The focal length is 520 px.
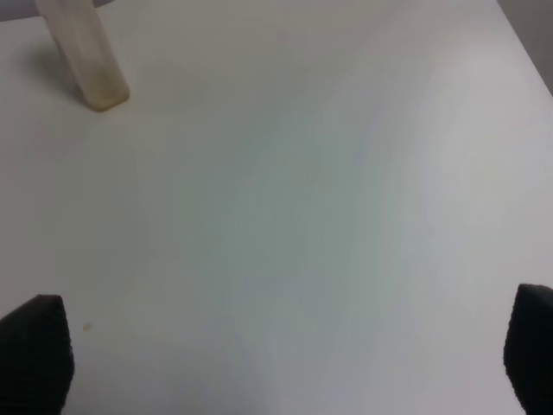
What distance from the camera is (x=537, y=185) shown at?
1.370ft

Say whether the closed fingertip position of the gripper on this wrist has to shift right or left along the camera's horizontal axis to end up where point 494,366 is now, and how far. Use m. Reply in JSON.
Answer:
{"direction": "right", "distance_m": 0.045}

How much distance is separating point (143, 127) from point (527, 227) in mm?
340

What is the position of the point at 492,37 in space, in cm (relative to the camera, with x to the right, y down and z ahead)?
(22.2, -17.7, 53.7)

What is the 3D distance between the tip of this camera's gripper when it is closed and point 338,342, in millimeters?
239

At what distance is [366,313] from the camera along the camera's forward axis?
0.360 metres

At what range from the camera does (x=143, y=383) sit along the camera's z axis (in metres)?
0.340

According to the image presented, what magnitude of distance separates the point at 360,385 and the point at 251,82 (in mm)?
315

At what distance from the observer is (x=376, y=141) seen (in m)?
0.459

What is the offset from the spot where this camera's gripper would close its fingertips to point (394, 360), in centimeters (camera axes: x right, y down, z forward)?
(7.3, 6.6, 21.9)

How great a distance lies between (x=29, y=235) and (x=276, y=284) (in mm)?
205

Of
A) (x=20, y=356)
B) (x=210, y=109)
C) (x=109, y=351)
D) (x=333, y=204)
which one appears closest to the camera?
(x=20, y=356)

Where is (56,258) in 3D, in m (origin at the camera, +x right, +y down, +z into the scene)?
(-0.168, 0.036, 0.406)

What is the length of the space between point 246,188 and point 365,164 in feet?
0.339

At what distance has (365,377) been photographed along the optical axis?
1.092ft

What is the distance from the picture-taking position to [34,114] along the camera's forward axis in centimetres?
51.3

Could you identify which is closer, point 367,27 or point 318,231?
point 318,231

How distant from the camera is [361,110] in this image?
0.485 m

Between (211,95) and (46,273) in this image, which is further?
(211,95)

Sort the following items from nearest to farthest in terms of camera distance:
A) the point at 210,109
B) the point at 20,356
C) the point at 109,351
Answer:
the point at 20,356, the point at 109,351, the point at 210,109

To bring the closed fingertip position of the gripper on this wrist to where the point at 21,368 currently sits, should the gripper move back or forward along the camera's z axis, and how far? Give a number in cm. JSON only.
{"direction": "back", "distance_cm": 3.3}

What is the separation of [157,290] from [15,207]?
15.7 centimetres

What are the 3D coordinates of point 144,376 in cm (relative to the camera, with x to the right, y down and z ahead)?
(-8.5, 10.8, 34.3)

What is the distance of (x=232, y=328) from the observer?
35.9 centimetres

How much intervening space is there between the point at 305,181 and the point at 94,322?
19.7cm

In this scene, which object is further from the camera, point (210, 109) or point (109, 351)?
point (210, 109)

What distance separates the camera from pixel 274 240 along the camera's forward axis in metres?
0.402
